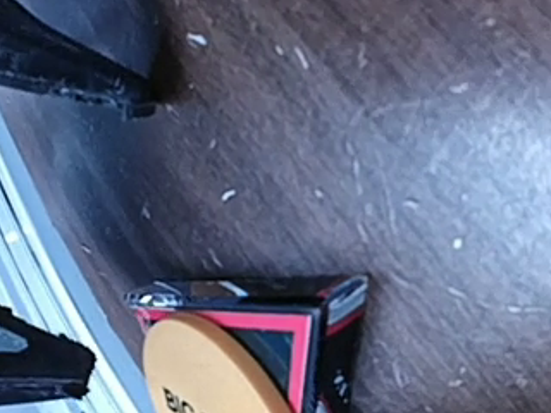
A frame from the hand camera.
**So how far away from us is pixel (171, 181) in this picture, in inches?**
4.8 inches

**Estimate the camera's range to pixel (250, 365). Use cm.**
9.5 centimetres

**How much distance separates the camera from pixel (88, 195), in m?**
0.157 metres

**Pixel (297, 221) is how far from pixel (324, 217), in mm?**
6 millimetres

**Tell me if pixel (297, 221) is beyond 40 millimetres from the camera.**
yes

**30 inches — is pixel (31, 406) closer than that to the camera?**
yes

